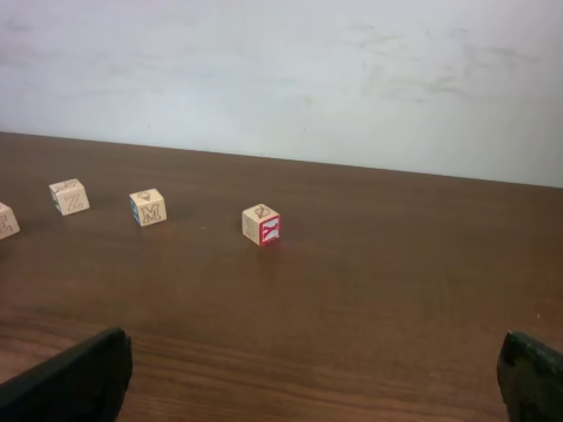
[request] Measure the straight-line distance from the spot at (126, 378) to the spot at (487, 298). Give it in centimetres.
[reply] 35.2 centimetres.
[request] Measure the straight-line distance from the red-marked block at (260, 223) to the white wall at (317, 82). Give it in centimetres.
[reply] 27.4 centimetres.
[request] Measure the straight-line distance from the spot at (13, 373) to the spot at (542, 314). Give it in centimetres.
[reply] 43.7 centimetres.
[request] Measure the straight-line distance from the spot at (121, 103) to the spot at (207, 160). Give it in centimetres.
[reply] 17.4 centimetres.
